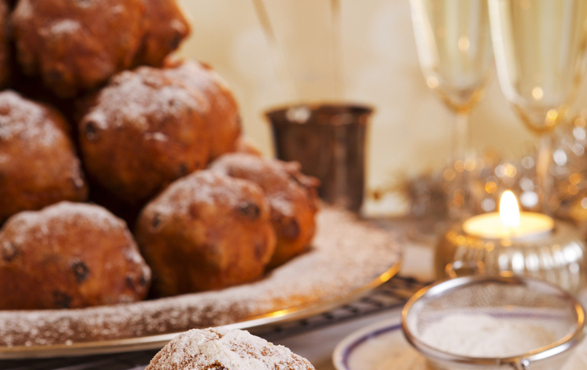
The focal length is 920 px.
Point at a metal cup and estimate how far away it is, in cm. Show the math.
Pixel: (326, 146)
Edges: (292, 105), (363, 197)
Size in pixels = √((363 − 292)² + (197 − 105)²) = 116 px
Actual size ≈ 7.3 cm
Distance from the camera = focal length × actual size ÷ size in pixels = 920 × 7.3 ÷ 116 = 57.9 cm
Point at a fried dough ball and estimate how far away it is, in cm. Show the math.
Pixel: (205, 233)
Edges: (142, 252), (268, 214)
Size in pixels = √((268 − 142)² + (252 − 214)²) = 132 px
Actual size ≈ 5.9 cm
Distance from the camera = focal length × actual size ÷ size in pixels = 920 × 5.9 ÷ 132 = 41.1 cm
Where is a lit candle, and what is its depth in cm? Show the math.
Pixel: (509, 222)
Edges: (463, 223), (553, 221)
Size in pixels = √((553 − 463)² + (223 − 221)²) = 90 px
Actual size ≈ 4.3 cm
Distance from the camera = focal length × actual size ÷ size in pixels = 920 × 4.3 ÷ 90 = 44.0 cm
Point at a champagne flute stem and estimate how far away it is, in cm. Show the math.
Pixel: (460, 166)
Edges: (460, 218), (461, 112)
Size in pixels = √((461 − 460)² + (218 − 112)²) = 106 px
Actual size ≈ 6.4 cm
Distance from the camera = focal length × actual size ÷ size in pixels = 920 × 6.4 ÷ 106 = 55.5 cm
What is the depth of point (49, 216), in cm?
40.1
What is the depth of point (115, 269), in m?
0.400
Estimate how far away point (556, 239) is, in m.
0.427
